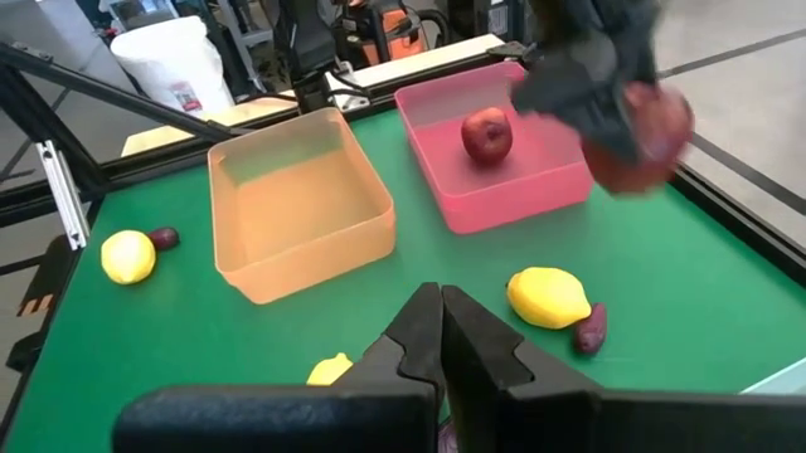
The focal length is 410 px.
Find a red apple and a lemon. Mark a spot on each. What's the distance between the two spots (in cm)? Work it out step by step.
Red apple: at (485, 126), depth ≈ 50.9 cm
Lemon: at (127, 249), depth ≈ 46.3 cm
Gap in the image plane ≈ 44.4 cm
Depth gap = 50.9 − 46.3 = 4.6 cm
Straight-line distance = √(gap in the image plane² + depth gap²) = √(44.4² + 4.6²) = 44.6 cm
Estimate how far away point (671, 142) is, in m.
0.289
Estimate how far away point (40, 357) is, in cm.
42.6
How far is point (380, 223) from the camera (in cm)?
41.0
